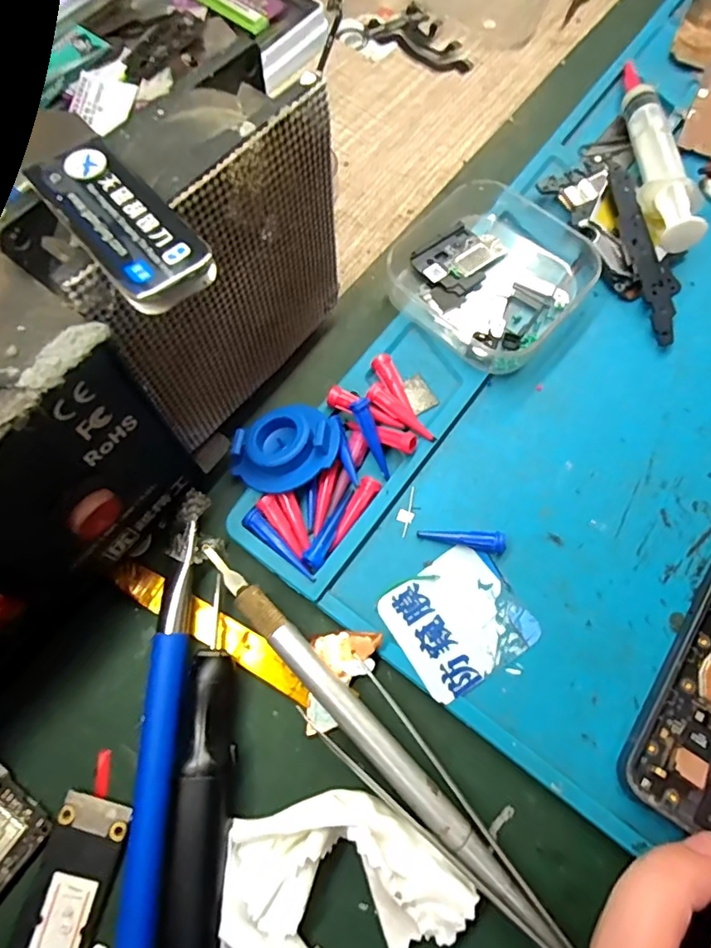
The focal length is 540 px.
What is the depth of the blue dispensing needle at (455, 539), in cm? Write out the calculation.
Opposite edges: (417, 536), (506, 542)
True size ≈ 2.9 cm
Size in pixels = √((506 − 417)² + (542 − 536)²) = 89 px
Depth = focal length × true size / size in pixels = 540 × 2.9 / 89 = 17.6 cm
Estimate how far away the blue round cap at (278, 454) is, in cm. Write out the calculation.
Opposite edges: (231, 448), (339, 448)
True size ≈ 3.5 cm
Size in pixels = 339 − 231 = 108 px
Depth = focal length × true size / size in pixels = 540 × 3.5 / 108 = 17.5 cm
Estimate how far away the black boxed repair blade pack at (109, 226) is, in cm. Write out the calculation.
Opposite edges: (65, 153), (188, 298)
True size ≈ 3.8 cm
Size in pixels = √((188 − 65)² + (298 − 153)²) = 190 px
Depth = focal length × true size / size in pixels = 540 × 3.8 / 190 = 10.8 cm
